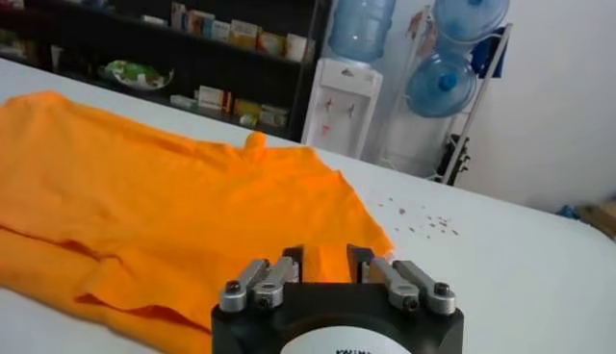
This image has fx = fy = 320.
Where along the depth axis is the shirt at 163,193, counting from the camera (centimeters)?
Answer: 33.7
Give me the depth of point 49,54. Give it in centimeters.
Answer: 161.1
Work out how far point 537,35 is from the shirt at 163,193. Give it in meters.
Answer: 1.804
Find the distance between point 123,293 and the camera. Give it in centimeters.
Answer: 21.4
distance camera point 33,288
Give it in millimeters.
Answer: 206
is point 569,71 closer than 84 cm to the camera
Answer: no
